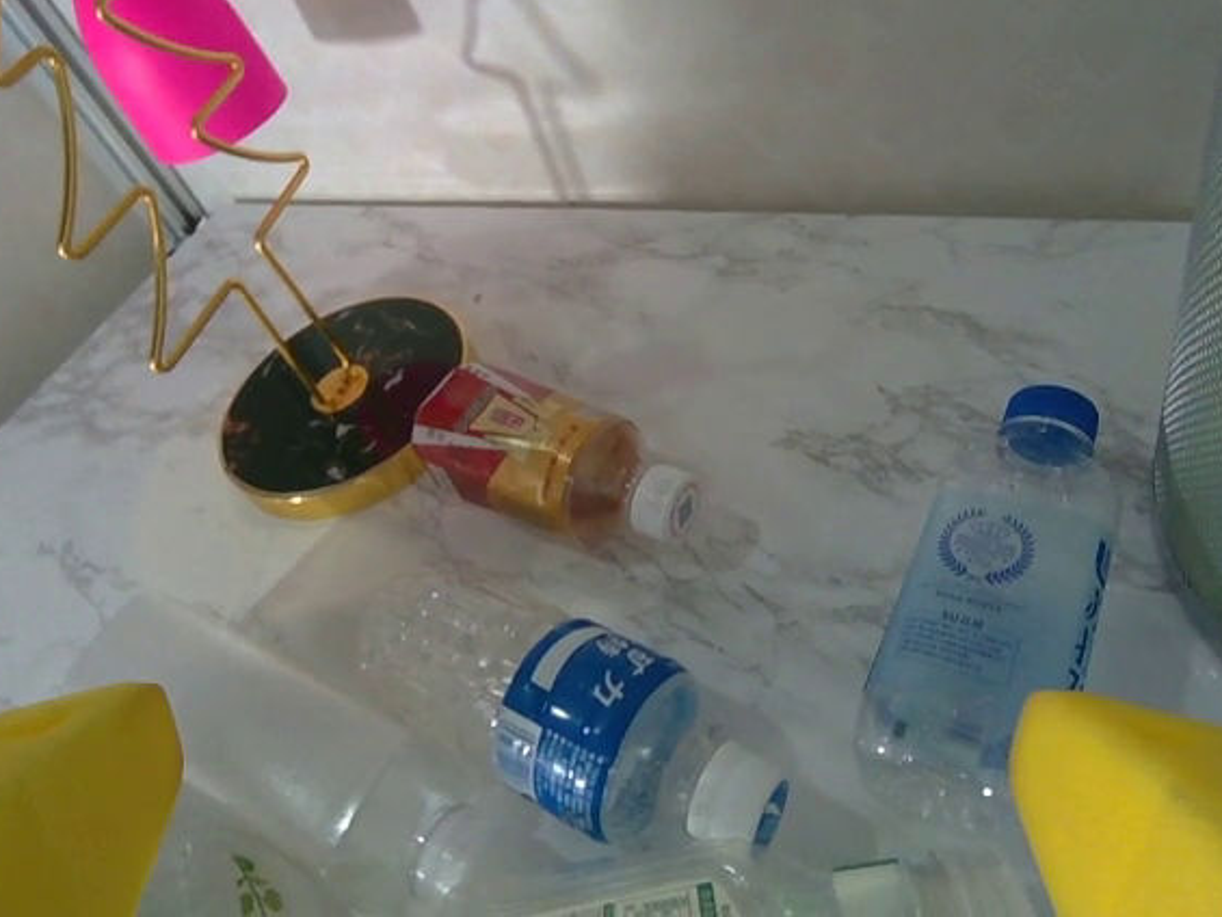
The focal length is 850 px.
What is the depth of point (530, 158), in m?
0.570
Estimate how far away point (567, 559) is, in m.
0.386
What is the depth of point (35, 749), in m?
0.074
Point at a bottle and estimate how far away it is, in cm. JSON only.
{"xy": [995, 613], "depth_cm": 25.7}
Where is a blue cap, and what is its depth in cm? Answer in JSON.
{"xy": [1054, 403], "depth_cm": 31.4}
